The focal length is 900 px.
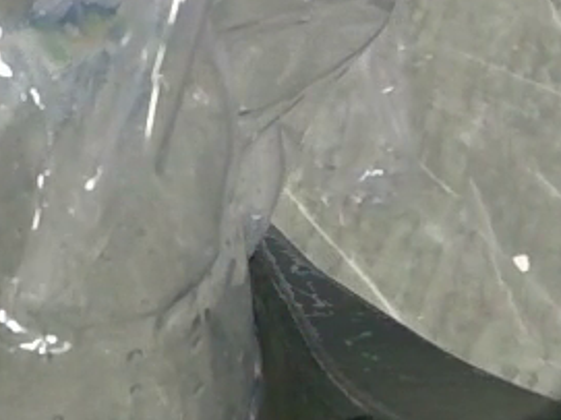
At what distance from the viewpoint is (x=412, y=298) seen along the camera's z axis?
525 millimetres

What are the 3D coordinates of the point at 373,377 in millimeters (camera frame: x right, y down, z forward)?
(8, 14, 83)

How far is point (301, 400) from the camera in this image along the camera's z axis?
0.290 ft

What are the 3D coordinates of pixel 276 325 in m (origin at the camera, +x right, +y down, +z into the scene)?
(-0.001, 0.012, 0.101)

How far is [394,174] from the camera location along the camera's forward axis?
1.814 feet

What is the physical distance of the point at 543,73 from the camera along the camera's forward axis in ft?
1.94

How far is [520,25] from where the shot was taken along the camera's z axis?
605mm

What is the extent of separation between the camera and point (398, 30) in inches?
23.38

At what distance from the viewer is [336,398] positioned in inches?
3.03

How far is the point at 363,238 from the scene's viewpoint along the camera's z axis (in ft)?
1.76

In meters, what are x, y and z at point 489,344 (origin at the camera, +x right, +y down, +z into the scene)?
(0.110, 0.071, 0.520)

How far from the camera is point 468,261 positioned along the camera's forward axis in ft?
1.76
